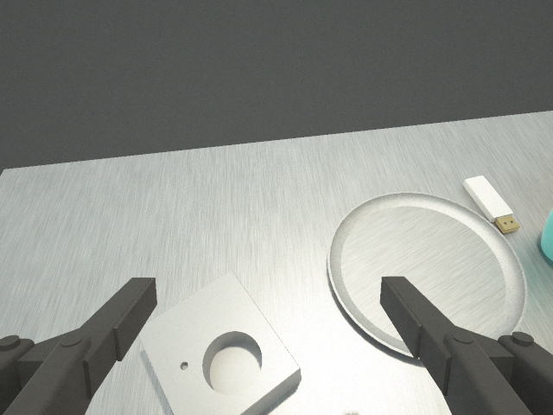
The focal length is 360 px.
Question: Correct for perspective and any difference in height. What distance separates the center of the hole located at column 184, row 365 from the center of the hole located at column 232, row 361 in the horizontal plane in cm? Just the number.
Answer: 2.7

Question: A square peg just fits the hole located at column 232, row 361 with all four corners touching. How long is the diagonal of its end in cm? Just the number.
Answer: 3.4

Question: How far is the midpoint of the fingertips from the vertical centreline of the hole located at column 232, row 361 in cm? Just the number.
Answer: 2.9

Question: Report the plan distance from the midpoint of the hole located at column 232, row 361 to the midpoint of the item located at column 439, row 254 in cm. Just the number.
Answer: 14.4

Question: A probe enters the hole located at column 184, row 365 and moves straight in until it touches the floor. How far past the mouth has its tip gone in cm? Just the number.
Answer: 0.4

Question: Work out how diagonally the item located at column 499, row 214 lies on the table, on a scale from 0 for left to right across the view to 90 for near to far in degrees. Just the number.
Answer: 77

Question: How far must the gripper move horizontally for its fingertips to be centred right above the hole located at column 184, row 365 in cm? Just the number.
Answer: 5.6

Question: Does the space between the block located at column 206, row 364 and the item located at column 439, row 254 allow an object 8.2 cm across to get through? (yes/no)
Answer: No.

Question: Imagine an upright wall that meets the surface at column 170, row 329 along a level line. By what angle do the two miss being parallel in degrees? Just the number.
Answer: 90

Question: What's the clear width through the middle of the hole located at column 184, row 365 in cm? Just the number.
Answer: 0.4

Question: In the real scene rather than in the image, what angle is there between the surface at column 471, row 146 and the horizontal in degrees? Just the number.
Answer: 0

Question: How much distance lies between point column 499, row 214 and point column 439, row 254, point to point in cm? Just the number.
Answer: 6.0

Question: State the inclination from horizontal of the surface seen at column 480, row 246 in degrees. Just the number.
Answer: 0

